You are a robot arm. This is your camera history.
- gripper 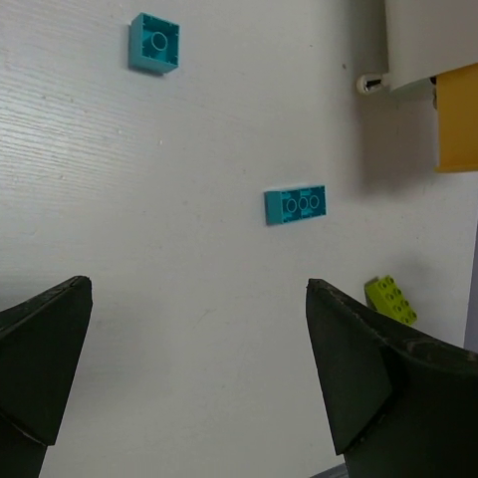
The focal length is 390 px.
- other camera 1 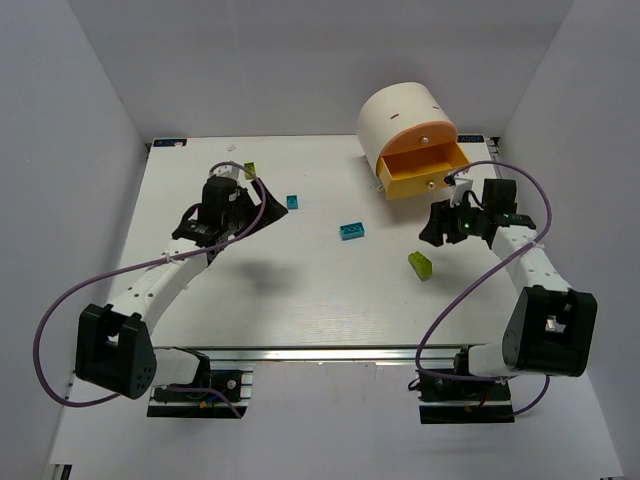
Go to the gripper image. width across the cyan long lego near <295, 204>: 0.03 metres.
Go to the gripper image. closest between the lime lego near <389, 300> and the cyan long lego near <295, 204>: The cyan long lego.
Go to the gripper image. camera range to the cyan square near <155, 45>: 0.29 metres.
